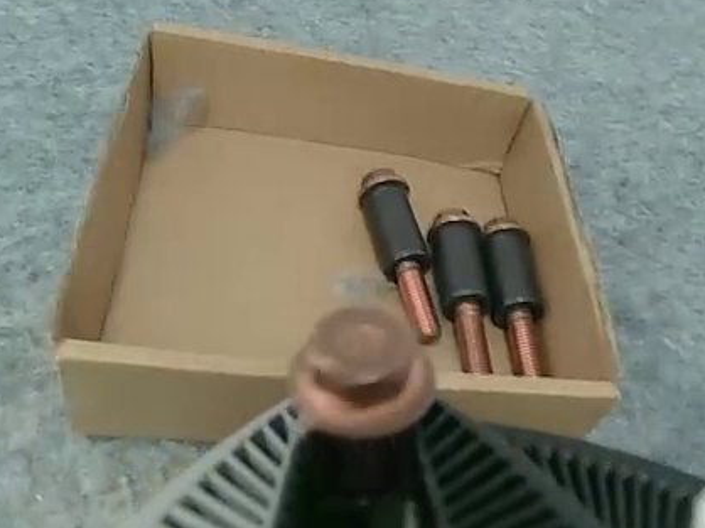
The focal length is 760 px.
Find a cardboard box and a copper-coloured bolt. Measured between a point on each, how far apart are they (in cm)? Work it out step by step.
Cardboard box: pixel (221, 238), depth: about 29.1 cm
Copper-coloured bolt: pixel (400, 250), depth: about 29.4 cm
Difference across the image: about 6.8 cm
Depth difference = 29.4 - 29.1 = 0.3 cm
Straight-line distance = sqrt(difference across the image^2 + depth difference^2) = sqrt(6.8^2 + 0.3^2) = 6.8 cm
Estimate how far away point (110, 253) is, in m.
0.26
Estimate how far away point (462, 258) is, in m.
0.30
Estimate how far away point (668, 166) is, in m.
0.40
